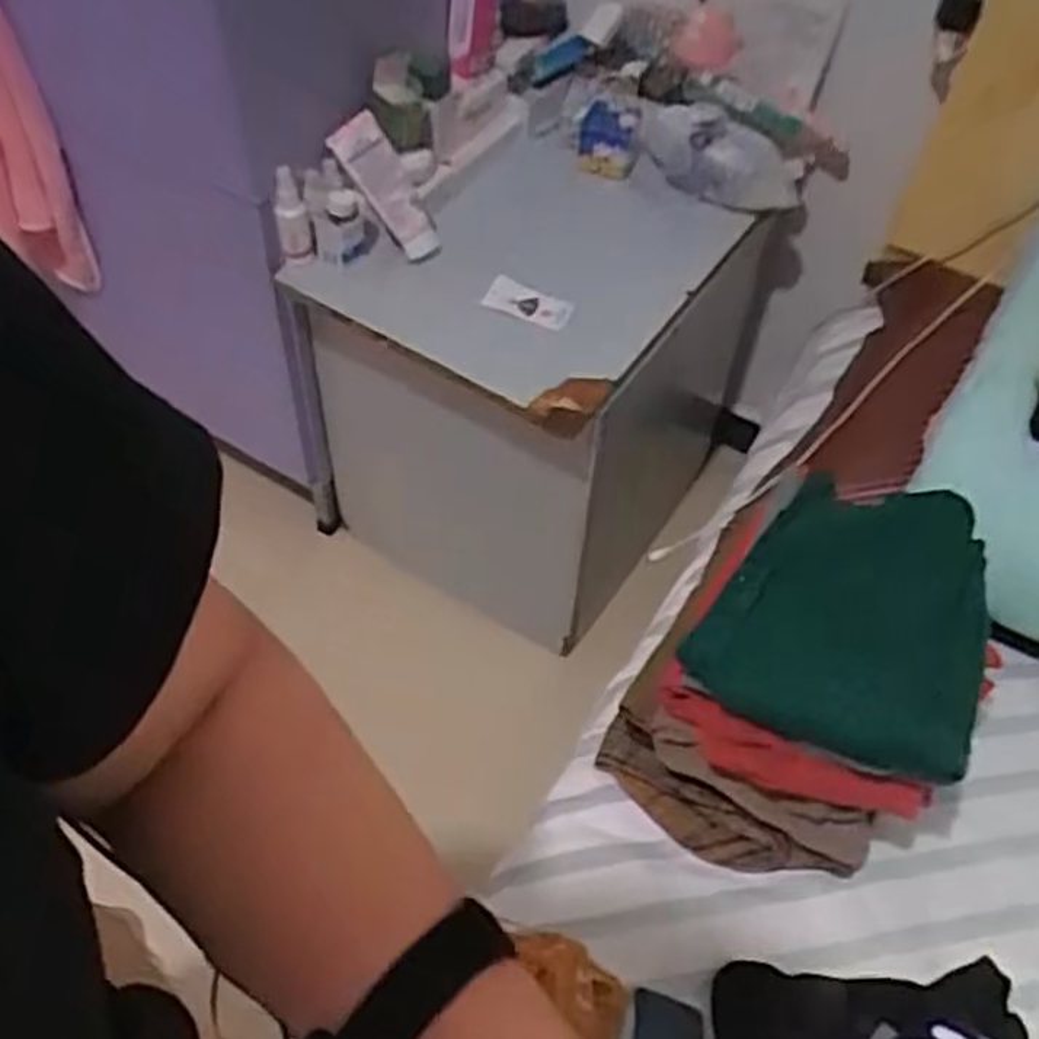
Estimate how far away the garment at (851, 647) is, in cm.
79.1
